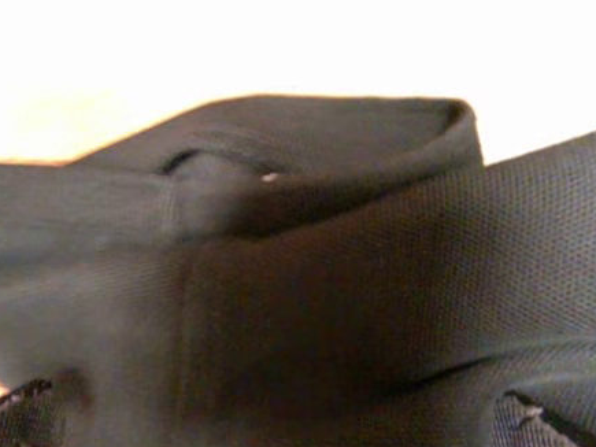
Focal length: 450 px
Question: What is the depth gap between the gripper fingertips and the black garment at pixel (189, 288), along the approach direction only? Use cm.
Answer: About 3 centimeters.

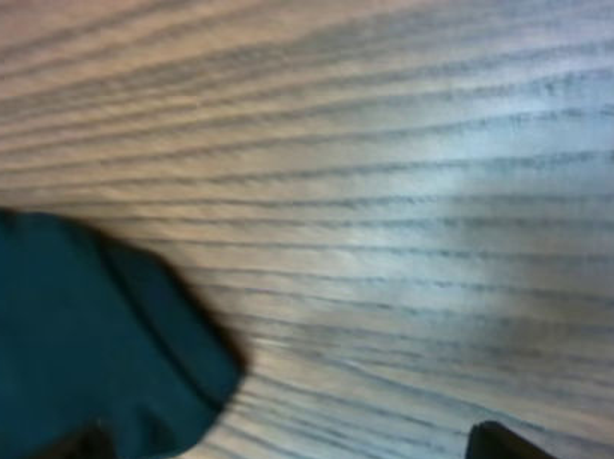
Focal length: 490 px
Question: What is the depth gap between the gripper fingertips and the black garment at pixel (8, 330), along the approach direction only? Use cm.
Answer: About 10 centimeters.

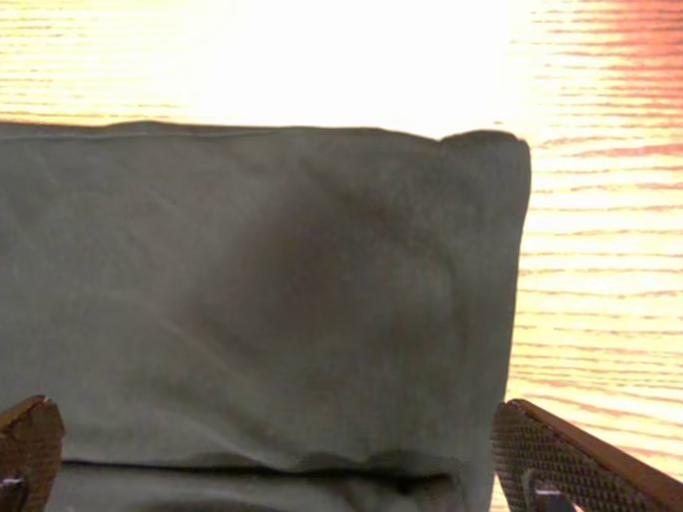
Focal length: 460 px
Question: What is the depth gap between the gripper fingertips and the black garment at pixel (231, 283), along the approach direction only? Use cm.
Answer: About 15 centimeters.

